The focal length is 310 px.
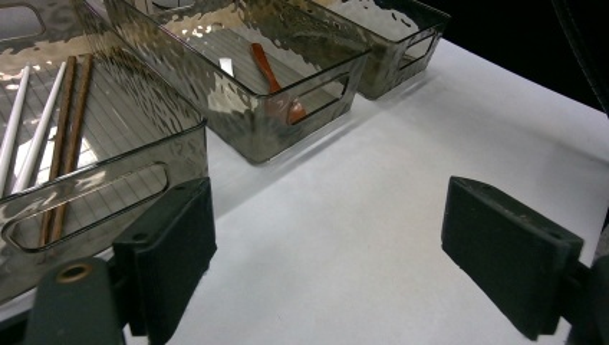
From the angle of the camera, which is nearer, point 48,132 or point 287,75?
point 48,132

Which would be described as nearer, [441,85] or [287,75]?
[287,75]

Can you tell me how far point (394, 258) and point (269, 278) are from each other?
0.325ft

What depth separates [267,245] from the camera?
0.765 ft

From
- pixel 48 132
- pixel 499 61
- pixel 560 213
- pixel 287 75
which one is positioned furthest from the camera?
pixel 499 61

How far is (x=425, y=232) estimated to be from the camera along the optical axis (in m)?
0.265

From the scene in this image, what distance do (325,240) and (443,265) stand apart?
9.6 cm

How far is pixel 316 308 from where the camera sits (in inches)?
8.18

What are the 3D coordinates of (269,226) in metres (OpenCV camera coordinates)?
(-0.026, 0.042, 0.244)

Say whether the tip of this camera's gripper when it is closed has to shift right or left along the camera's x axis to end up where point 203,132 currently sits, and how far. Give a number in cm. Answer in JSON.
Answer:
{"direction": "left", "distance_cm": 7.6}

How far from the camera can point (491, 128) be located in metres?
0.389

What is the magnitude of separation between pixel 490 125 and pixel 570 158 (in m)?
0.098

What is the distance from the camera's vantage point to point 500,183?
1.060ft

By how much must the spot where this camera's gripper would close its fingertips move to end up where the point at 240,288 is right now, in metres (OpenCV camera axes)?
(-0.053, 0.071, 0.096)

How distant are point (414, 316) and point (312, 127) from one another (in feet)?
0.622

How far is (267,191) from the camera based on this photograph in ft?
0.876

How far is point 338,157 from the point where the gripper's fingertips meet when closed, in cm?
20.0

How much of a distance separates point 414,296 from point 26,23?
43.5 cm

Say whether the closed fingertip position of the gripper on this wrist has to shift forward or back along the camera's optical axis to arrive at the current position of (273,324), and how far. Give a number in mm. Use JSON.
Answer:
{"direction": "forward", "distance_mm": 84}

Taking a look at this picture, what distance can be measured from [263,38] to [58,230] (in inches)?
12.79

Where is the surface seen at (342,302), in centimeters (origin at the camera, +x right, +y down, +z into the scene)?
(2.7, 9.0, 21.3)

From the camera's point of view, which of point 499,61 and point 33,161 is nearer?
point 33,161

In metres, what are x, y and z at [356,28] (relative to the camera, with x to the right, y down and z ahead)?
(0.060, -0.161, 0.345)

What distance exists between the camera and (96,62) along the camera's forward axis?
1.133 ft

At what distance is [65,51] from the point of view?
338 mm

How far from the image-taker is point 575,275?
0.214 ft

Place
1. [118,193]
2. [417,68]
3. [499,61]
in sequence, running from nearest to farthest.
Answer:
[118,193] < [417,68] < [499,61]
